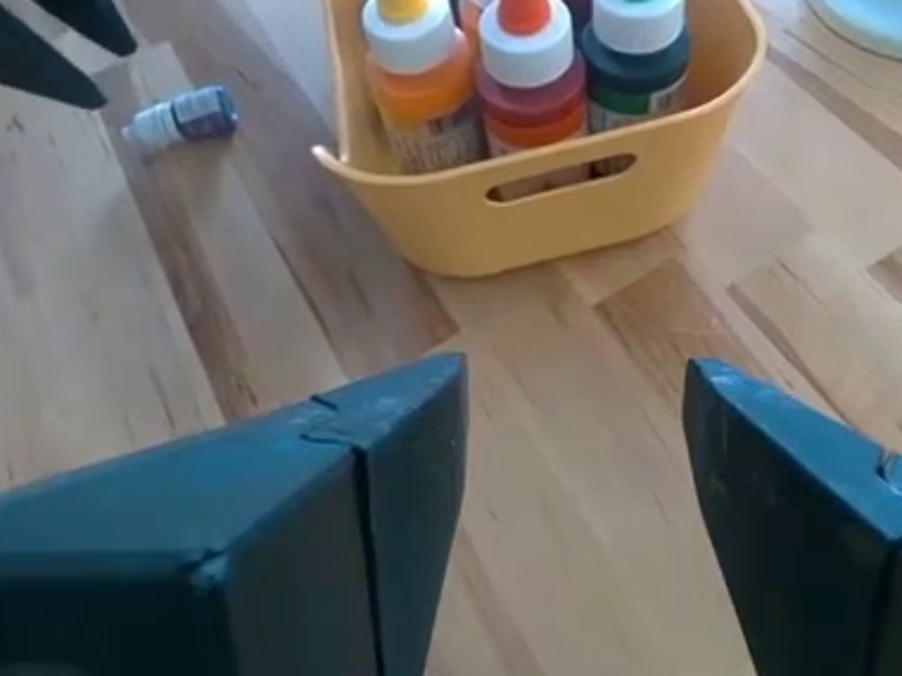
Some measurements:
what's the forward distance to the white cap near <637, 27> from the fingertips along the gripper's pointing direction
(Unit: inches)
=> Roughly 5.5 inches.
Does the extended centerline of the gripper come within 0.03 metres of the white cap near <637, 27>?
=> No.
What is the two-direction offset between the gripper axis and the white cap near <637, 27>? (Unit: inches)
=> 1.0 inches right, 1.6 inches up.
